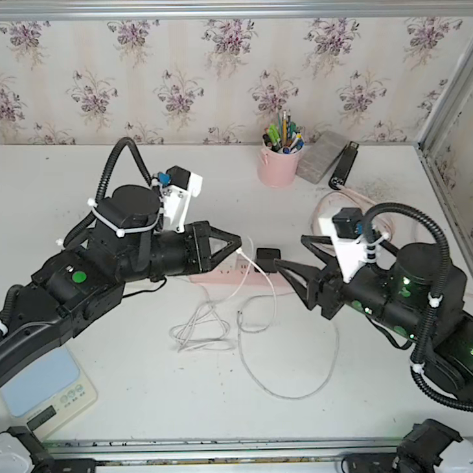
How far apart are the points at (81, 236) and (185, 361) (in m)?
0.42
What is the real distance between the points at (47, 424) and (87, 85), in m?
0.72
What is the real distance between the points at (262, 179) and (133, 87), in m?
0.38
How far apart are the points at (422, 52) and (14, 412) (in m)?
1.10
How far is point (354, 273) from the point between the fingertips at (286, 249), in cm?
11.1
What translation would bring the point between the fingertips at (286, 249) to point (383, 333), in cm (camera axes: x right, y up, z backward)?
10.8, -9.8, 8.1
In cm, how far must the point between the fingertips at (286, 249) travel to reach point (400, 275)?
19.0
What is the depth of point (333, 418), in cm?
82.1
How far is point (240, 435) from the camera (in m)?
0.79
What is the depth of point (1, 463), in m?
0.58
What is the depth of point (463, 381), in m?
0.50
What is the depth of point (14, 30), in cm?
101.5
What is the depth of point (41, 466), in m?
0.64
